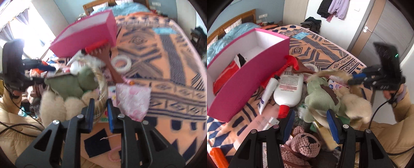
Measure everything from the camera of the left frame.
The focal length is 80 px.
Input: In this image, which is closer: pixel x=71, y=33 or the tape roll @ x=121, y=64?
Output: The tape roll @ x=121, y=64
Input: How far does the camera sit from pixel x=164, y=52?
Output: Roughly 181 mm
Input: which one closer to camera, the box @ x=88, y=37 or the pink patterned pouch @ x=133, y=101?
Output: The pink patterned pouch
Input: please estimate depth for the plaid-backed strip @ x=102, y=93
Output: Roughly 119 mm
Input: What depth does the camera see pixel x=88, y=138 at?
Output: Roughly 144 mm
